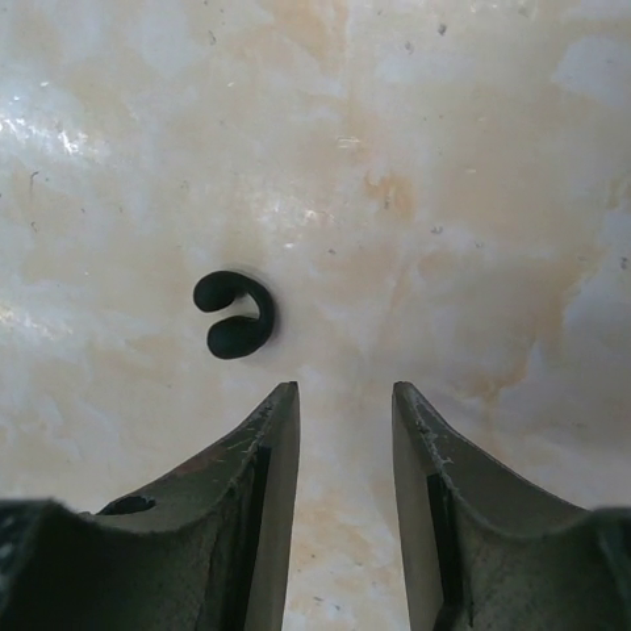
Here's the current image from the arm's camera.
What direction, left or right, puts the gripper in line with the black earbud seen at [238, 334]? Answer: I'd say left.
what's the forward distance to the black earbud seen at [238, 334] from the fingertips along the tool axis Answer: About 1.1in, forward only.
